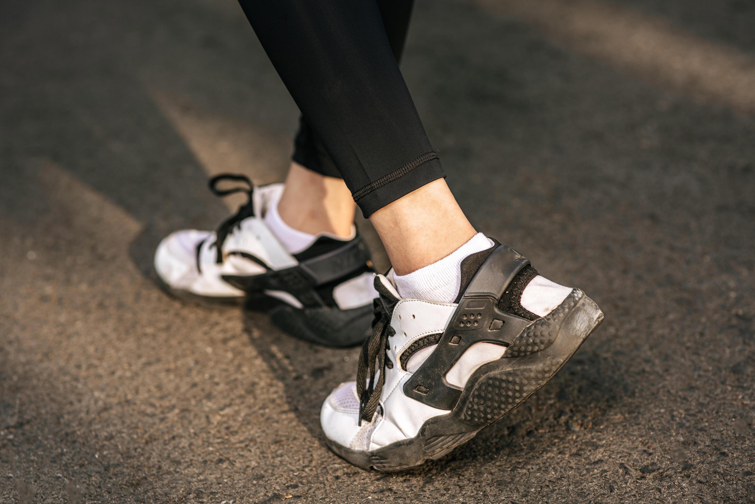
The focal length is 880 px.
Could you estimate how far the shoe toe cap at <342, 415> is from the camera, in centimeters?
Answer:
76.6 centimeters
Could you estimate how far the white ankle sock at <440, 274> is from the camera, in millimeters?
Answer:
690 millimeters
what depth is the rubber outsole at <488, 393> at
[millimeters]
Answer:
685 millimeters
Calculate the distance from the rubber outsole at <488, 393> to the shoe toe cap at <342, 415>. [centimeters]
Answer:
14.6 centimeters
